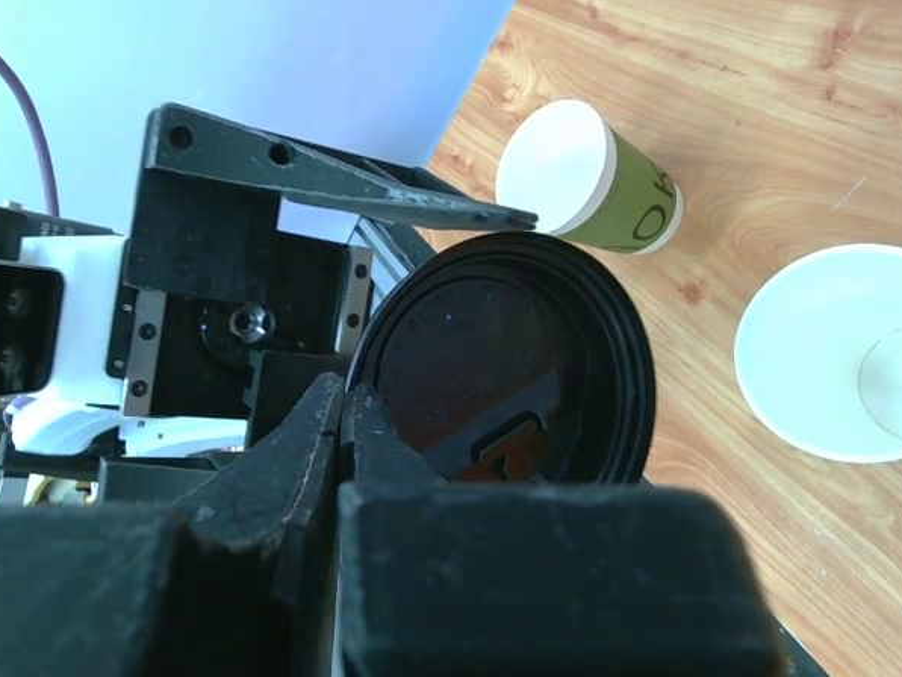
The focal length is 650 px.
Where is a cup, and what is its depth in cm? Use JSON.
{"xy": [580, 177], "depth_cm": 39.1}
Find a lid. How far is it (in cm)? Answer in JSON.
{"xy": [504, 362], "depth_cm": 17.3}
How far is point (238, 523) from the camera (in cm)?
6.9
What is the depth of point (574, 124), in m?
0.402
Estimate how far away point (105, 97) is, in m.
0.618
